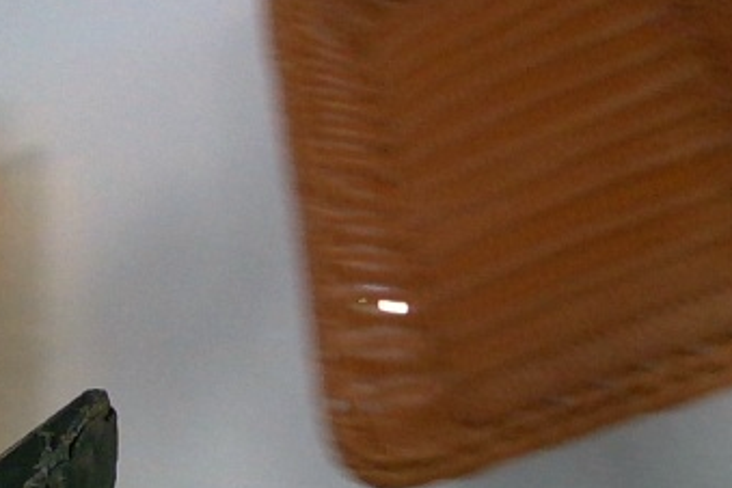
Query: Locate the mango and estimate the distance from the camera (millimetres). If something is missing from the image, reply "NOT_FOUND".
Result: NOT_FOUND
Query: Give a pixel on the basket, and its distance along the optical axis in millimetres. If something is missing from the image, reply "NOT_FOUND".
Result: (575, 152), 421 mm
